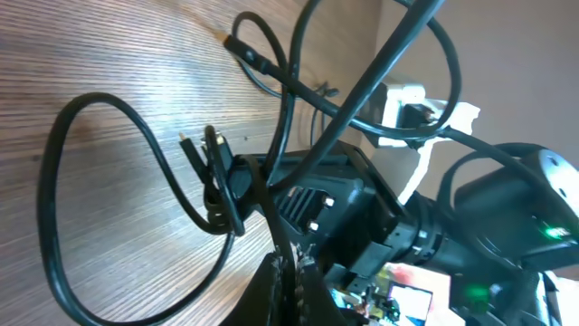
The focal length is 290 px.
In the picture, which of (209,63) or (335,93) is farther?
(335,93)

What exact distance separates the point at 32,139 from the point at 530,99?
0.92m

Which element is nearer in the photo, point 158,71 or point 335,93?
point 158,71

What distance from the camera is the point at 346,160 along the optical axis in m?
0.20

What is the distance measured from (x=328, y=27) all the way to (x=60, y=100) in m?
0.45

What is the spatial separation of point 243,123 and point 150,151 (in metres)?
0.13

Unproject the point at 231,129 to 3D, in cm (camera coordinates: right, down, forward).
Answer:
(-6.3, -3.7, 31.4)

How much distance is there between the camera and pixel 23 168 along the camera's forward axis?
15.5 centimetres

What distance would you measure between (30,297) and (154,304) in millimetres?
108

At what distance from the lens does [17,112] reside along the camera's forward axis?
0.485ft

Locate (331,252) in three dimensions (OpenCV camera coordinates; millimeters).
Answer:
(28, 59, 197)

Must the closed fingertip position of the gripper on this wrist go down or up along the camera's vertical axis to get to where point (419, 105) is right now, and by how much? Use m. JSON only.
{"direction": "up", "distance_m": 0.068}

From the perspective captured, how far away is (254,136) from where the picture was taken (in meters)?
0.36

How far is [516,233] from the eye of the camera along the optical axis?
0.598ft

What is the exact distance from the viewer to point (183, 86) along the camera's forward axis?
243 mm

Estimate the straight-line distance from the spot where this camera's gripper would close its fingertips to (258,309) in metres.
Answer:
0.04

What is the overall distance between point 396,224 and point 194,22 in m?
0.22

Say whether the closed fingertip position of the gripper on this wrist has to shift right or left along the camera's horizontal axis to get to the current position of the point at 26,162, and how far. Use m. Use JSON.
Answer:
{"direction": "left", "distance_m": 0.140}

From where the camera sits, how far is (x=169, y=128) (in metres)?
0.24

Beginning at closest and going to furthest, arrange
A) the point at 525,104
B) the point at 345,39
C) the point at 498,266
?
the point at 498,266, the point at 345,39, the point at 525,104

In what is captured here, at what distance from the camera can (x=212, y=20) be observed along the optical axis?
0.845 feet

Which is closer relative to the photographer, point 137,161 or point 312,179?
point 312,179

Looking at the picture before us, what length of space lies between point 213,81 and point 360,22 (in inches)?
21.01

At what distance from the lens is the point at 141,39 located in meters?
0.20

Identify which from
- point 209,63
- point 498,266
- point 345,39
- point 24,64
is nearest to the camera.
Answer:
point 24,64

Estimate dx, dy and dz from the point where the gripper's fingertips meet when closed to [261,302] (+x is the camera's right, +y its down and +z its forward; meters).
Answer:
(-0.005, -0.004, -0.033)

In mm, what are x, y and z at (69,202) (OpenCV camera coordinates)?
(-136, 24, 178)
